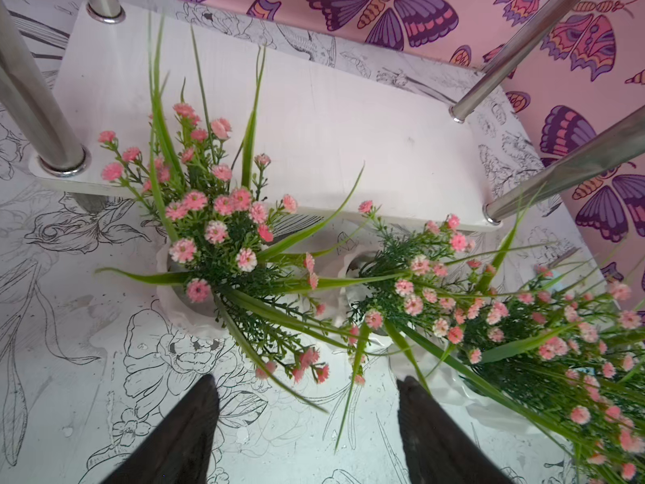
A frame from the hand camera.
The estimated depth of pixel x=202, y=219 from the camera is 13.8 centimetres.
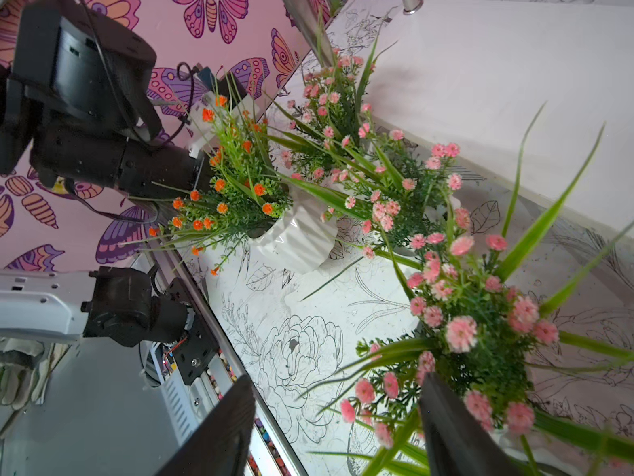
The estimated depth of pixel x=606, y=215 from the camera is 18.8 centimetres.
